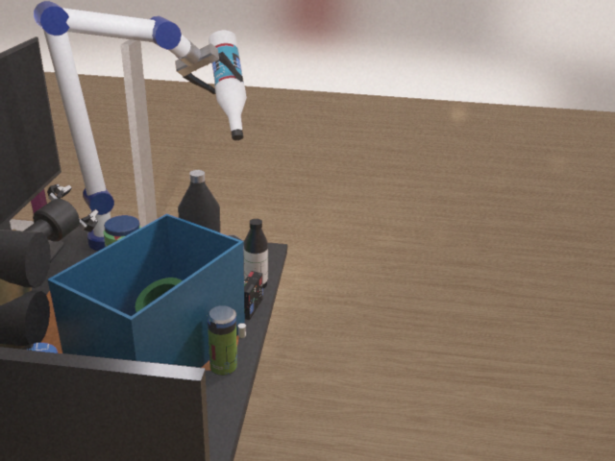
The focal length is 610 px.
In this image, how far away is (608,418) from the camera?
2264 millimetres

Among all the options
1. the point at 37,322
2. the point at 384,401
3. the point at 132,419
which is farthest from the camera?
the point at 384,401

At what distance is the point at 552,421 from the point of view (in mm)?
2241

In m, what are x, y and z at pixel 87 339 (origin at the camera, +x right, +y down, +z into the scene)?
(-0.386, 0.192, 1.077)

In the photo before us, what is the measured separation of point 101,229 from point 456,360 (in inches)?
62.16

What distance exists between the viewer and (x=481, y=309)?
2.819 metres

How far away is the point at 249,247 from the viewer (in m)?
1.386

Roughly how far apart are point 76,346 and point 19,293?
139 millimetres

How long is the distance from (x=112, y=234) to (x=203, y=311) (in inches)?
14.09

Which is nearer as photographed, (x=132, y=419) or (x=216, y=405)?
(x=132, y=419)

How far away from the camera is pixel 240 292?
1254mm

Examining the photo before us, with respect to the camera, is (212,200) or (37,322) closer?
(37,322)

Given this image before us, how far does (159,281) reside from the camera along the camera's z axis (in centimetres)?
125.4

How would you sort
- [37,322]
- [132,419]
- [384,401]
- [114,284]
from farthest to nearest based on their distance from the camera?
[384,401]
[114,284]
[37,322]
[132,419]

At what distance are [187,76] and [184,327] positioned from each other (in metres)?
0.680

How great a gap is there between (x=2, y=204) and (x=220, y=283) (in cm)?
61.2

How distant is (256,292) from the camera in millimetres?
1350

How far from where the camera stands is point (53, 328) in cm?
129.0

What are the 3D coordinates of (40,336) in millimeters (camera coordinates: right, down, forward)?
(-475, 189, 1091)

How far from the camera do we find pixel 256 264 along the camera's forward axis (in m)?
1.406

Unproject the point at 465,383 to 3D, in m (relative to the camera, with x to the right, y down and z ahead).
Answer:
(0.617, 0.599, 2.392)

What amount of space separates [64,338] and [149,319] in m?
0.213
